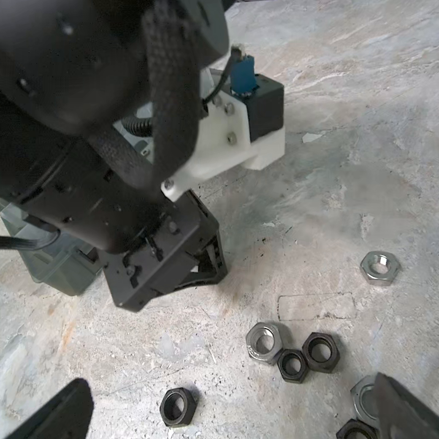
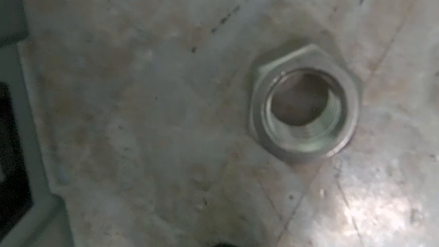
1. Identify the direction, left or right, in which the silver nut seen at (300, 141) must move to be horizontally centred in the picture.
left
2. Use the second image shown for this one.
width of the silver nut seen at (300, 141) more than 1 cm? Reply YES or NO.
YES
